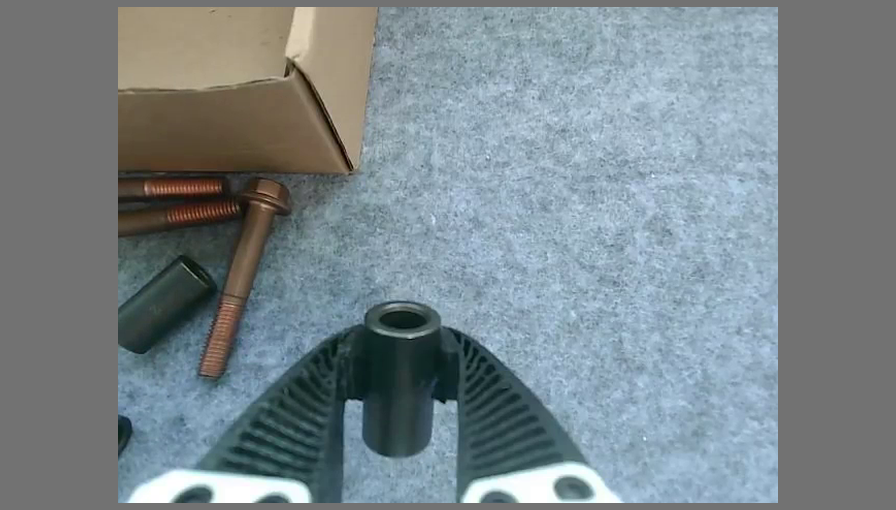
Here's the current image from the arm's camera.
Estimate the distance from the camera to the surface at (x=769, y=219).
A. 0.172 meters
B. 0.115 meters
A
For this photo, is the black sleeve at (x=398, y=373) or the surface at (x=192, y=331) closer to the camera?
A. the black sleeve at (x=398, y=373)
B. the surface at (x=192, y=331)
A
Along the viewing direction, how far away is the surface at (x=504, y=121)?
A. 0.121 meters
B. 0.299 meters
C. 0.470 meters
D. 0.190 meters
D
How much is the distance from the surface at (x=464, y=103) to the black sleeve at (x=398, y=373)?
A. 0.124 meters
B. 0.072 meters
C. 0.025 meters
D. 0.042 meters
A
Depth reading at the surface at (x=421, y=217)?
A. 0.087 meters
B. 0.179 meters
B
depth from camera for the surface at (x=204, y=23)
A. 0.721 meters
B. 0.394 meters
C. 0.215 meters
C
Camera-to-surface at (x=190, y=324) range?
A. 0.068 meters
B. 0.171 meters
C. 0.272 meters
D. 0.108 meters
B
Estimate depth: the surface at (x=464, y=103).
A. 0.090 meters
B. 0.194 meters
B
